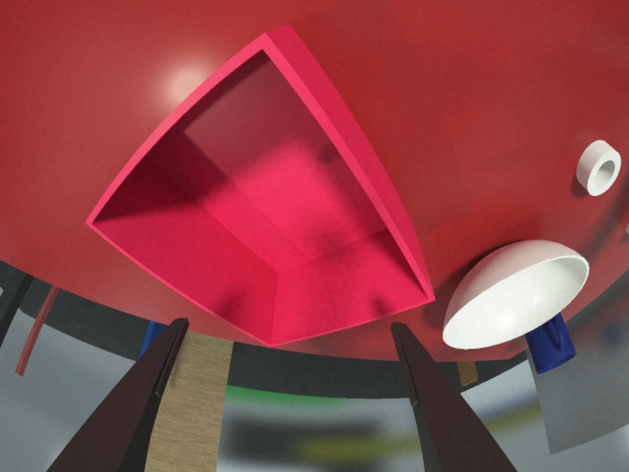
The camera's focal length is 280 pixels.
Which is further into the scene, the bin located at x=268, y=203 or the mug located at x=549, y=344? It's the mug.
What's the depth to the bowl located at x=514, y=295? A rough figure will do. 12 in, roughly.
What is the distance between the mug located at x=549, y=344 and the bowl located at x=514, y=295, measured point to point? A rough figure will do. Around 7 in.
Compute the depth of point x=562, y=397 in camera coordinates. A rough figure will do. Somewhere near 17 in.
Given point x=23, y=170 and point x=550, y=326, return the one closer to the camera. It's point x=23, y=170.
